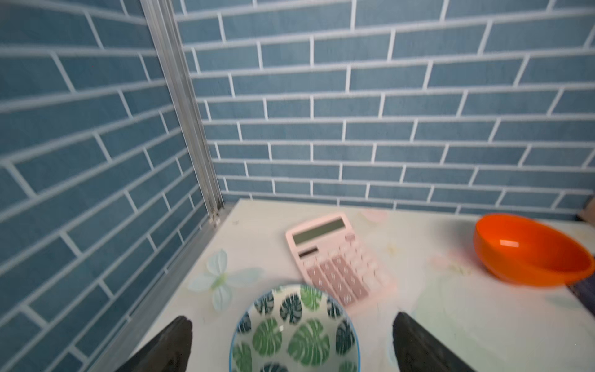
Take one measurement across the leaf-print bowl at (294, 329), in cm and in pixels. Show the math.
Physical size ≈ 12.0 cm
Edge pixels: (236, 328), (353, 328)
Size in the image = 353 − 236 = 117 px
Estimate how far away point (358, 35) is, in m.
0.331
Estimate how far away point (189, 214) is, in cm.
46.2
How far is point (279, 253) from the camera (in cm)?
36.3
